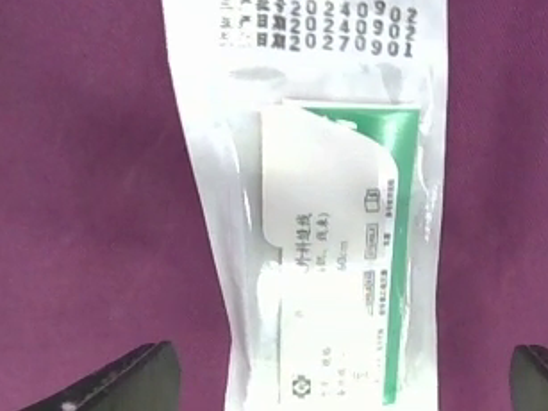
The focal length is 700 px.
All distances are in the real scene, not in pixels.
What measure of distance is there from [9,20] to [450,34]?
0.308 feet

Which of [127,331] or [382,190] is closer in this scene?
[382,190]

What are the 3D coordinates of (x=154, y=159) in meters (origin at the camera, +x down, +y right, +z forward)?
(-0.010, -0.027, 0.168)

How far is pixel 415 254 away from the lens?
16.7 centimetres

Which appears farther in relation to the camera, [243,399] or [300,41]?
[243,399]

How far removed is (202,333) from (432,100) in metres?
0.082

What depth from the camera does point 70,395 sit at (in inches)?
4.47

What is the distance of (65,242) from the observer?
0.176 meters

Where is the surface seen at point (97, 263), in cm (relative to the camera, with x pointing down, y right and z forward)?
(1.5, -4.3, 17.7)

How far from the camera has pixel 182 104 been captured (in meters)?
0.160

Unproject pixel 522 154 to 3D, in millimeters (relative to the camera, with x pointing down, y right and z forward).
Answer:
(-12, 57, 158)

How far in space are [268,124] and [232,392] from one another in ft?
0.241

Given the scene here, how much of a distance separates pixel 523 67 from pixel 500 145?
1.8cm

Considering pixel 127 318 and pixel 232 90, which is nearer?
pixel 232 90

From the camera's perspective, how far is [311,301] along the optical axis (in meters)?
0.172

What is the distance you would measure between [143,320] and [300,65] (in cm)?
7.6

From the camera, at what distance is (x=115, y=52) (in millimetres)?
161

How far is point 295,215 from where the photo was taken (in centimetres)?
16.3

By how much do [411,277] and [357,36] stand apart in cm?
5.8

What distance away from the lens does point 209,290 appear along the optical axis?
6.96 inches

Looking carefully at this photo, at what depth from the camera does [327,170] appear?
0.159 meters
